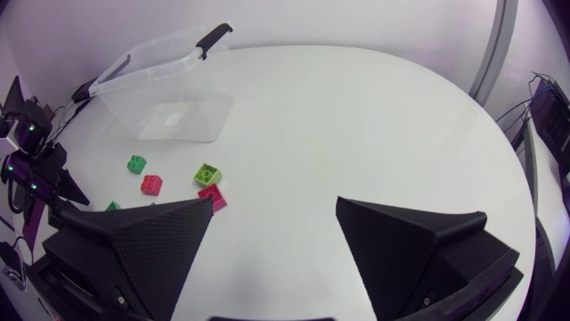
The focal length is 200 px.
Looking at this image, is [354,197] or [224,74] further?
[224,74]

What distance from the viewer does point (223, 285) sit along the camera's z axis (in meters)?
0.21

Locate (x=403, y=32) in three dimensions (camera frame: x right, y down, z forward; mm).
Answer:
(438, -406, 511)

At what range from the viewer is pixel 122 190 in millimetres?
317

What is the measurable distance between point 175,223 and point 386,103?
449mm

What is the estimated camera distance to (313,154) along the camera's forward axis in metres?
0.33

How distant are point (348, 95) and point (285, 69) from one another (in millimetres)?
193

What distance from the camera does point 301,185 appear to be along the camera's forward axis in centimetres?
29.5

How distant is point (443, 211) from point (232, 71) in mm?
593

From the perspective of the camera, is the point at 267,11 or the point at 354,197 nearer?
the point at 354,197

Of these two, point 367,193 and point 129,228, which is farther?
point 367,193

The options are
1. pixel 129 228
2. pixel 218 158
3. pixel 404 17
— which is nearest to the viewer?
pixel 129 228

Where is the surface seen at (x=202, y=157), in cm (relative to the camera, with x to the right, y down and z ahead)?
(-13.4, 1.3, 34.9)

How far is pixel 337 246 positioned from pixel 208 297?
0.591 ft

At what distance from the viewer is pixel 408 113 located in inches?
14.48

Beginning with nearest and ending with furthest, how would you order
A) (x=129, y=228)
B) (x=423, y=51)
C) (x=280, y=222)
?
1. (x=129, y=228)
2. (x=280, y=222)
3. (x=423, y=51)

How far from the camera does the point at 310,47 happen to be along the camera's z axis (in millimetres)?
597

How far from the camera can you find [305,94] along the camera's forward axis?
43.2 centimetres

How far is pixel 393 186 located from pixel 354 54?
45.5 centimetres

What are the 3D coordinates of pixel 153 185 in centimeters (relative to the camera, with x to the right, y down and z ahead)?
(-21.0, 5.9, 29.7)

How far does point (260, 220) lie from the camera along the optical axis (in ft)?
0.87

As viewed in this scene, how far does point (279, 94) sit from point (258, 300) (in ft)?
1.29

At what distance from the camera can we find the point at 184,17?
0.56m
